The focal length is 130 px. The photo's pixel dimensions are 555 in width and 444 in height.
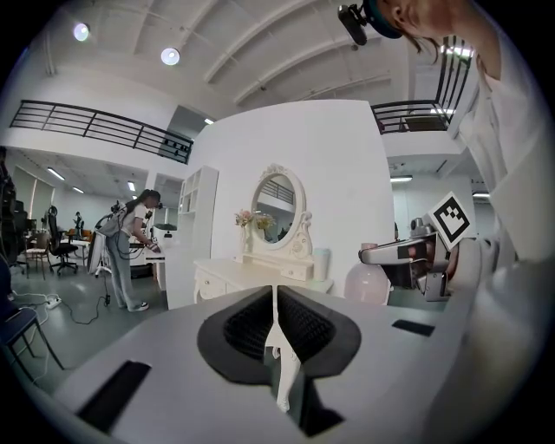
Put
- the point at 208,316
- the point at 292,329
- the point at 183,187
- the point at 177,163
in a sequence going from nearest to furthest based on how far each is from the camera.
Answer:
the point at 208,316 < the point at 292,329 < the point at 183,187 < the point at 177,163

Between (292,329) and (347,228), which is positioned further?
(347,228)

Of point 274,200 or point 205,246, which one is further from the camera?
point 205,246

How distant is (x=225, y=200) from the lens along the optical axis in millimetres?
1567

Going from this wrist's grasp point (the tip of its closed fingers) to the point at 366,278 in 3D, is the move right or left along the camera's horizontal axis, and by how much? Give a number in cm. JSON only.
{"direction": "right", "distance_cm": 14.6}

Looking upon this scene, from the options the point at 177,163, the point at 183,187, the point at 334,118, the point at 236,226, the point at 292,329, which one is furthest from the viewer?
the point at 177,163

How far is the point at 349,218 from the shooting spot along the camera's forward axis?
0.726 m

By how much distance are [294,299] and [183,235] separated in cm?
239.9

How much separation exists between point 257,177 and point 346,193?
0.833 m

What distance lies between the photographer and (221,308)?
0.064 m

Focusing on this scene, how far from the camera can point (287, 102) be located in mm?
1138

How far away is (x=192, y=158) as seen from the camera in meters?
2.914

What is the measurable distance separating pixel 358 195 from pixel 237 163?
1392mm

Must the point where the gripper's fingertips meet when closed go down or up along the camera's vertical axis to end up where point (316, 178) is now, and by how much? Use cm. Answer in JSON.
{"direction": "up", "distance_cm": 36.9}

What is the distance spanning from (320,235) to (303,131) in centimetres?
88.5

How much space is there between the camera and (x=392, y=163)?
1.976 meters

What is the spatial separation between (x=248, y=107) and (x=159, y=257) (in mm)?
5867

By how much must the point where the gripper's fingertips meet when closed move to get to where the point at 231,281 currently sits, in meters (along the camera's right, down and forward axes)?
(-0.240, 0.264, 0.547)

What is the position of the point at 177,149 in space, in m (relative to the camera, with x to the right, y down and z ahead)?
(-2.864, -2.157, 3.039)

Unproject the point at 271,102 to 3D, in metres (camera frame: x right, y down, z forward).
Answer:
(-0.114, -4.524, 3.919)

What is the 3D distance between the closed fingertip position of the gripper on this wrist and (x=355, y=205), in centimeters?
78.2

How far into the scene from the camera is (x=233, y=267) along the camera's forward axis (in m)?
0.924

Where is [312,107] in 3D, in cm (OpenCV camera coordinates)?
(34.2, -104.5, 94.3)

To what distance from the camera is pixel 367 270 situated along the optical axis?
0.190m

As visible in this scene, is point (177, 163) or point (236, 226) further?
point (177, 163)

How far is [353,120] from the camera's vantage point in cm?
73.3

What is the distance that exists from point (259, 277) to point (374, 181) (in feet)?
2.944
